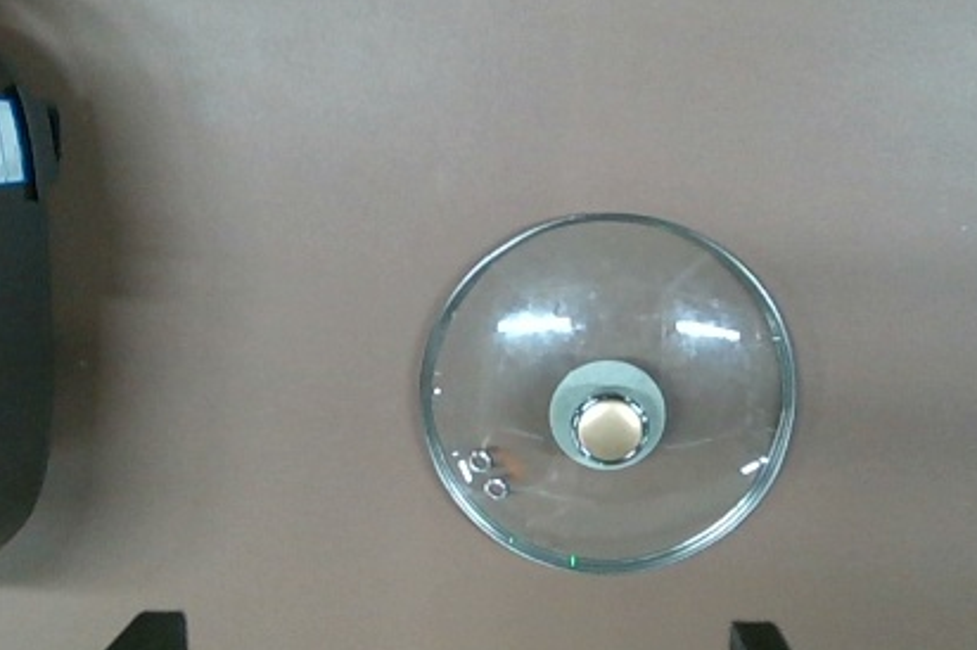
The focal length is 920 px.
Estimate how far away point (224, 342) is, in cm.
60.2
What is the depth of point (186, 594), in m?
0.639
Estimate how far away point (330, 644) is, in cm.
64.2
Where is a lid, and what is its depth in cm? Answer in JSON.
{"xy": [608, 373], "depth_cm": 56.4}
